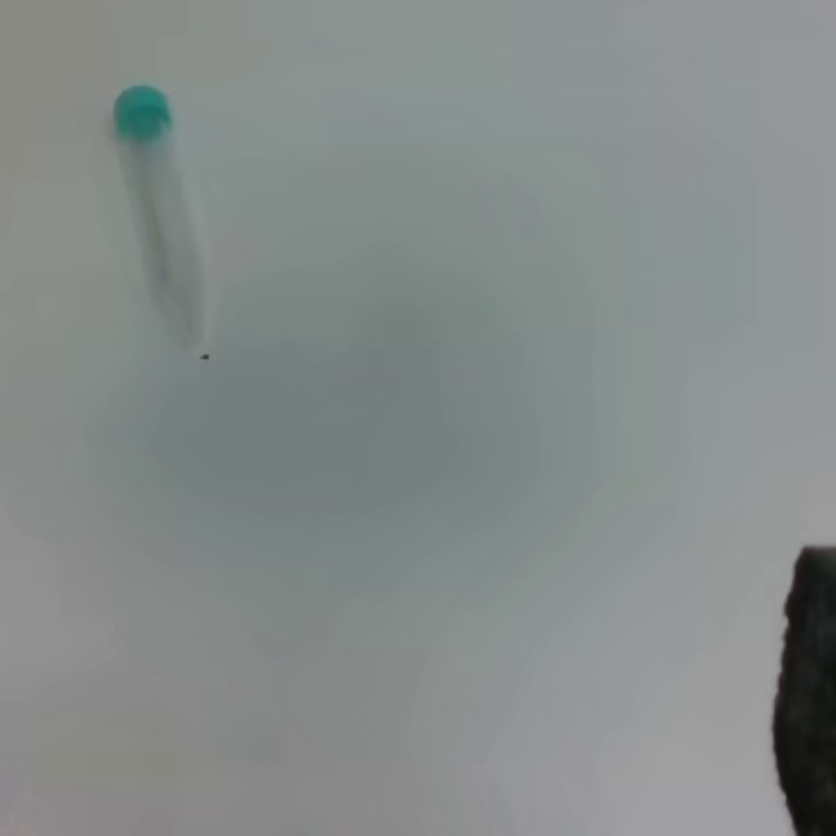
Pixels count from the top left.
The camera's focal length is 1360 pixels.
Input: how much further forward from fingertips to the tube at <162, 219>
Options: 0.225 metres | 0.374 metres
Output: 0.374 metres
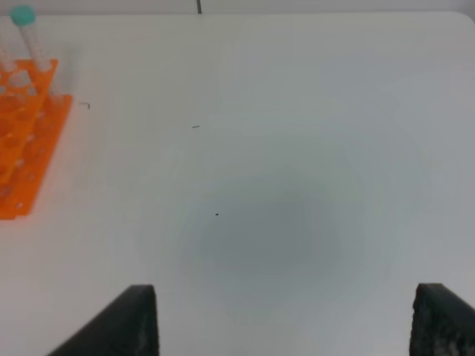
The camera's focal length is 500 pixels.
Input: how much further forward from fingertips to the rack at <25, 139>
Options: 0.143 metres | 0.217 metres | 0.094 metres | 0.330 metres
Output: 0.330 metres
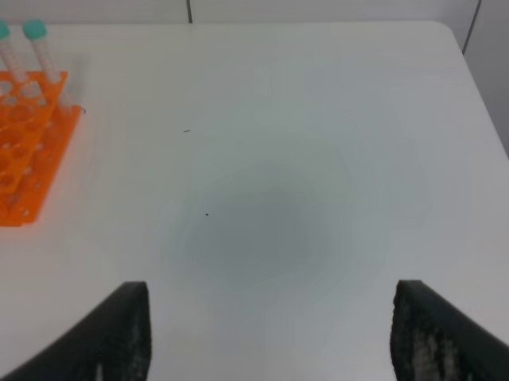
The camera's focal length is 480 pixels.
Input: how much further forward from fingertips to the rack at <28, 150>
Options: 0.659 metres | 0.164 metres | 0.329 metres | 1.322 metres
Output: 0.329 metres
